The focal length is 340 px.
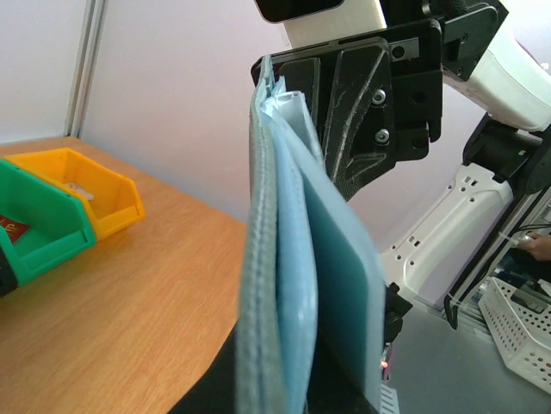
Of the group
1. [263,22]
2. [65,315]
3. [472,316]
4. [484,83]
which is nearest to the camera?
[484,83]

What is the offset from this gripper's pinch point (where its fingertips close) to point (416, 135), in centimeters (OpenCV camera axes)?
(7.5, -7.0, 8.3)

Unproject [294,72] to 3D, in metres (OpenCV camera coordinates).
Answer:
(0.010, -0.065, 0.166)

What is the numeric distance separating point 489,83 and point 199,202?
621 millimetres

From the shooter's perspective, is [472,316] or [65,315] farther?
[472,316]

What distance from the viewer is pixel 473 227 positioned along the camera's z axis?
0.429 meters

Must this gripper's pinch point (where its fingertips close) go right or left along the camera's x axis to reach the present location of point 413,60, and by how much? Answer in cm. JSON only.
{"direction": "right", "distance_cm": 7.1}

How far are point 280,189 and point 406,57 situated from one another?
13.5 centimetres

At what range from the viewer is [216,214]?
2.533 feet

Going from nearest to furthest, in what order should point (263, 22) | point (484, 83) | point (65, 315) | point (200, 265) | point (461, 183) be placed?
1. point (484, 83)
2. point (65, 315)
3. point (461, 183)
4. point (200, 265)
5. point (263, 22)

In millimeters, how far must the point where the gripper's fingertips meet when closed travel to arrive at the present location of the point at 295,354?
40

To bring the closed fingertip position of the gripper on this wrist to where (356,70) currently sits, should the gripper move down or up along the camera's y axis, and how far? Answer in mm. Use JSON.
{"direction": "up", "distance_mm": 94}

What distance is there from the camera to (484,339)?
740 millimetres

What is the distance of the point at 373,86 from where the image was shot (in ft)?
0.483

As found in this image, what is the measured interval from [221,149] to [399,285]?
502mm

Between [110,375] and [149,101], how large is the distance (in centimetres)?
62.0

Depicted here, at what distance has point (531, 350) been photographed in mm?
633

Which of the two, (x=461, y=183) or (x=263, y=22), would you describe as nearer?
(x=461, y=183)

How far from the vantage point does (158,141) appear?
812mm

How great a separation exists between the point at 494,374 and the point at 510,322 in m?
0.135

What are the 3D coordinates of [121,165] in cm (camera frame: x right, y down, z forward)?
(-36.1, -9.4, 80.1)

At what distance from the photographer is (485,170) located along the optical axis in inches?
16.74

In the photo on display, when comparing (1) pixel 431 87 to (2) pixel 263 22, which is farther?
(2) pixel 263 22

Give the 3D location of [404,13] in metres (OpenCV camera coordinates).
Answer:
(0.094, -0.136, 0.238)

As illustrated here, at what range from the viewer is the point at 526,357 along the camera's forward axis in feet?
2.096

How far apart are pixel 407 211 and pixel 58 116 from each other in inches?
33.26

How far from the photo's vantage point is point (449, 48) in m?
0.243
